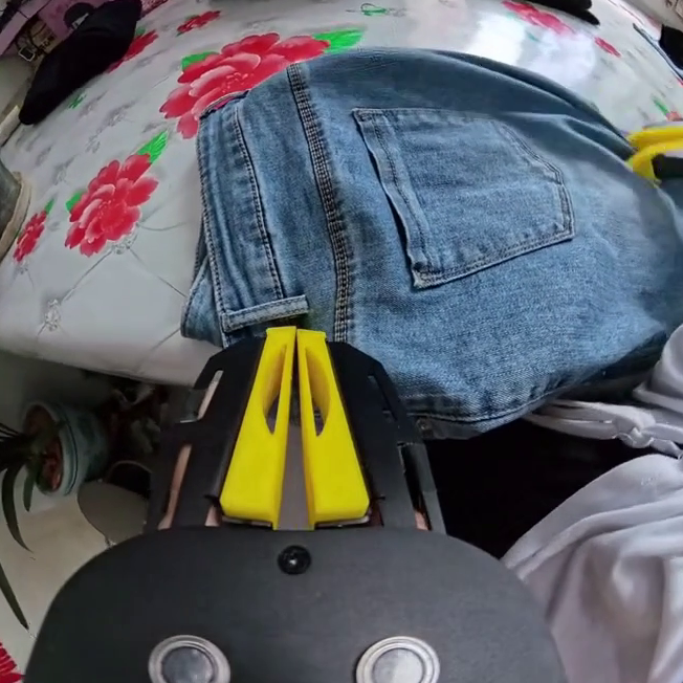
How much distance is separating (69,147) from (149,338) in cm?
40.2

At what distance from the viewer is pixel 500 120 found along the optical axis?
0.636 ft

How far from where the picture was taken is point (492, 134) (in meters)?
0.189

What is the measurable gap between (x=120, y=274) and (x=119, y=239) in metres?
0.042

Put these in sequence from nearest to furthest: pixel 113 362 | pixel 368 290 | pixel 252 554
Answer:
pixel 252 554 → pixel 368 290 → pixel 113 362

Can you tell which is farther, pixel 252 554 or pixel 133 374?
pixel 133 374

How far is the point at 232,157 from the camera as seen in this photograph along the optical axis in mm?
179

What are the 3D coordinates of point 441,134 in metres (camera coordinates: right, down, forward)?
(0.082, -0.155, 0.187)

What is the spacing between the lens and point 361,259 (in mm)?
168

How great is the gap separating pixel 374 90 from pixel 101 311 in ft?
1.014

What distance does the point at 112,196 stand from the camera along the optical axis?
9.41 inches

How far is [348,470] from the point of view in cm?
7.1

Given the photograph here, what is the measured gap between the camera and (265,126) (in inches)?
6.93

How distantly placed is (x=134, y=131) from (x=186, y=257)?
9.40 inches

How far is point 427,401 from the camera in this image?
158mm

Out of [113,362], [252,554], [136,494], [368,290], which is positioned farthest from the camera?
[136,494]

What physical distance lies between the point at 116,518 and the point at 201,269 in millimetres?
769

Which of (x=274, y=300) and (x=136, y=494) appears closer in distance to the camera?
(x=274, y=300)

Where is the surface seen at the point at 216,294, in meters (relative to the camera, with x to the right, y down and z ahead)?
(-0.083, -0.031, 0.181)

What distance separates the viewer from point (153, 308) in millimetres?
214

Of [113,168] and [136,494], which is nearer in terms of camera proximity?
[113,168]

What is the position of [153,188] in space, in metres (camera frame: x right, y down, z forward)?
(-0.188, -0.158, 0.235)

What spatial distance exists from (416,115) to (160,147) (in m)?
0.272
